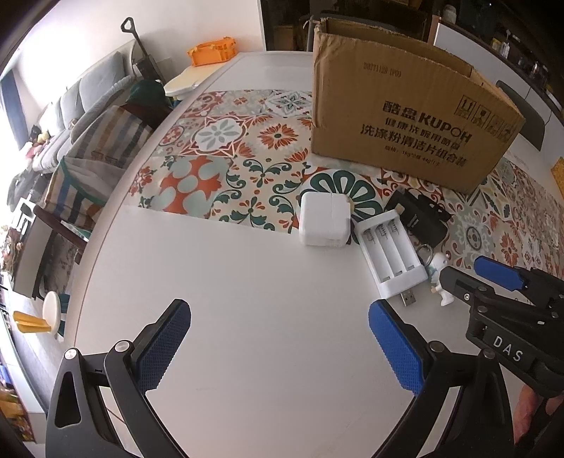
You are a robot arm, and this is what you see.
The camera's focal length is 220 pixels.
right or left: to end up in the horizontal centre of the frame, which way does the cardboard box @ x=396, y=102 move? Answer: Left
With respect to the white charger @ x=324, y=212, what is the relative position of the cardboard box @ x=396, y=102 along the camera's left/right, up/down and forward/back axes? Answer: 6.9 centimeters right, 10.2 centimeters up, 3.5 centimeters back
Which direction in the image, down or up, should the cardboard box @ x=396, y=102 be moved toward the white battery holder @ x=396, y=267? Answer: Down
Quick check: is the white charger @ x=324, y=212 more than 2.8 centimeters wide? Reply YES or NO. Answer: YES
